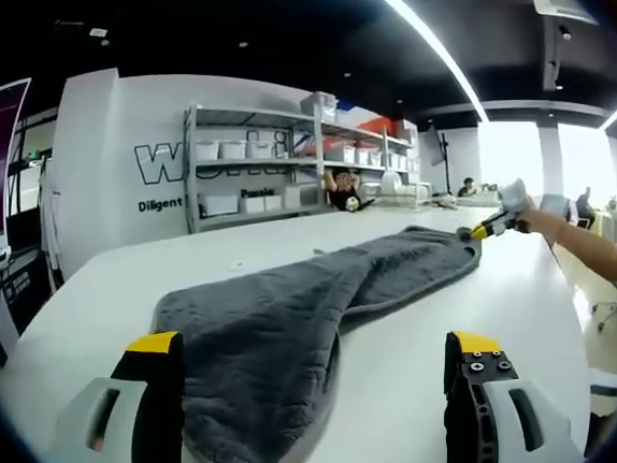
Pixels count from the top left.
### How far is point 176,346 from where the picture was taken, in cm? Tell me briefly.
About 9.1 cm.

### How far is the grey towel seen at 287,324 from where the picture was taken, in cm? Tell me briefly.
About 20.5 cm.

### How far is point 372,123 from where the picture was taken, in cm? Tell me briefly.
About 446.2 cm.

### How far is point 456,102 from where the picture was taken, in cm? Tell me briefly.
About 377.0 cm.

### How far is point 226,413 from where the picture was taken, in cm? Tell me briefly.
About 11.1 cm.

